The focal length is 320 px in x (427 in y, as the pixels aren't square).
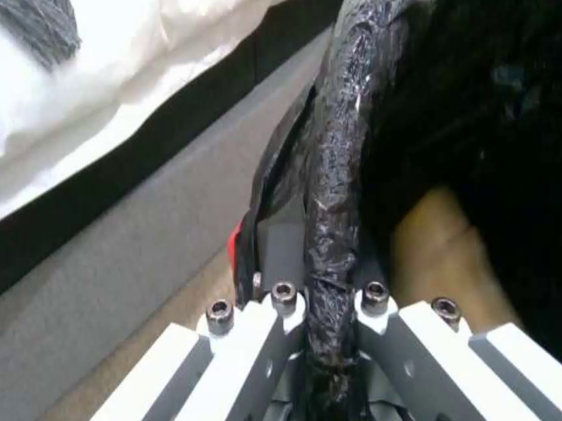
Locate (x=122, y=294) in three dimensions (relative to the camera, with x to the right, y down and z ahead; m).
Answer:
(-0.221, 0.088, 0.444)

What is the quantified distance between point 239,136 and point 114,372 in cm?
33.0

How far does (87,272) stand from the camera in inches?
15.46

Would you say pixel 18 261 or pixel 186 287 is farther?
pixel 186 287

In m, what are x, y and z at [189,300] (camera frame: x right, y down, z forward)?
(-0.152, 0.112, 0.532)

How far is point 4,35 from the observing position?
0.686 feet

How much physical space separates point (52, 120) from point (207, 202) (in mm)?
290

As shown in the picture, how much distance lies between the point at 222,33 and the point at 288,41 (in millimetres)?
271

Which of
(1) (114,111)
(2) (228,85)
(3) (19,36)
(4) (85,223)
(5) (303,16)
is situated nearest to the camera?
(3) (19,36)

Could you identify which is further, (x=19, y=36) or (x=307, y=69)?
(x=307, y=69)

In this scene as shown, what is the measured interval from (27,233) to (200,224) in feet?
0.807

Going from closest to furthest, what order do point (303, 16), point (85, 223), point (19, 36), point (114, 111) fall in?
point (19, 36) < point (114, 111) < point (85, 223) < point (303, 16)

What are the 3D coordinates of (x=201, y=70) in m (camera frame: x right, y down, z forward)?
(-0.100, -0.133, 0.407)

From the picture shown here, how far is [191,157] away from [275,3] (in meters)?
0.241

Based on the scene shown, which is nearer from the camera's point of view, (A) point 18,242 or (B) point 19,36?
(B) point 19,36

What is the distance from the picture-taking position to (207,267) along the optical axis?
576 mm

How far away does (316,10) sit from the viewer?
0.722 metres

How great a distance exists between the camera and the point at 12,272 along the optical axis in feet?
1.034

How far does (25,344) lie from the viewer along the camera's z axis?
0.367m

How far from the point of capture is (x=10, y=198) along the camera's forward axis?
254mm

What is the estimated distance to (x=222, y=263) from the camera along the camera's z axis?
1.915 ft

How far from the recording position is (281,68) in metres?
0.654

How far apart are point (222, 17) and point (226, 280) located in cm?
31.6
